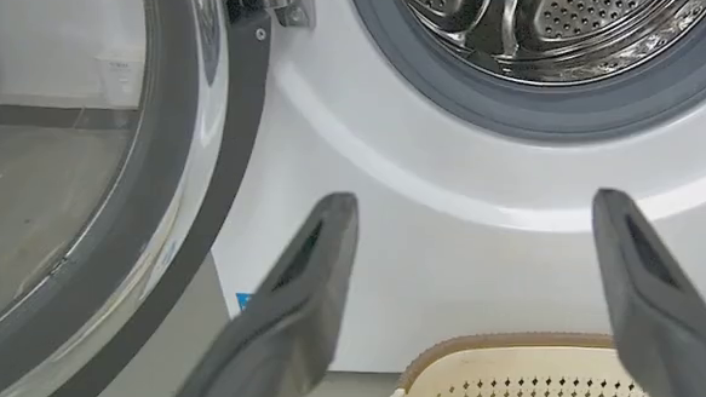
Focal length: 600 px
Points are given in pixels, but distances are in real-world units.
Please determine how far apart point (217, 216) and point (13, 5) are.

It comes to 0.180 m.

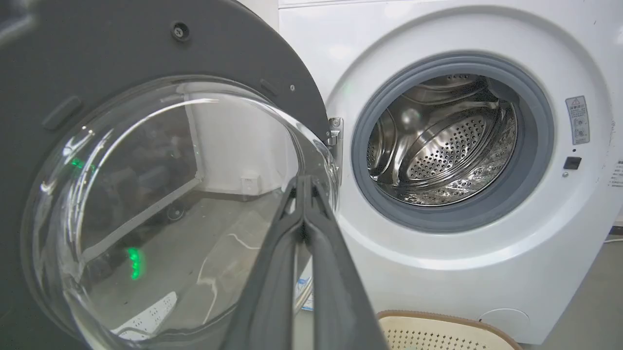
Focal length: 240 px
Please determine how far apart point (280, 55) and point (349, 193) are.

It comes to 0.306 m.

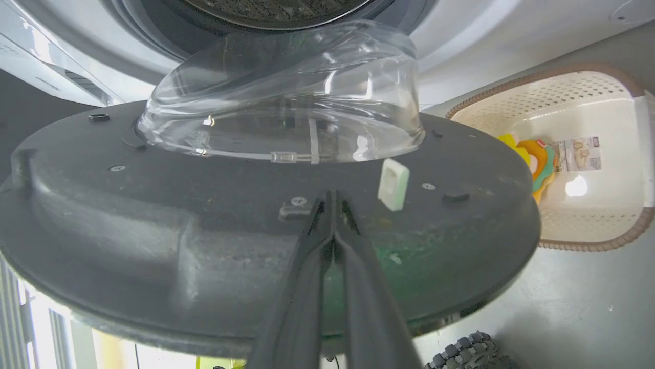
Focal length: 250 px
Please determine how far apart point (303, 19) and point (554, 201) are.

It comes to 0.562 m.

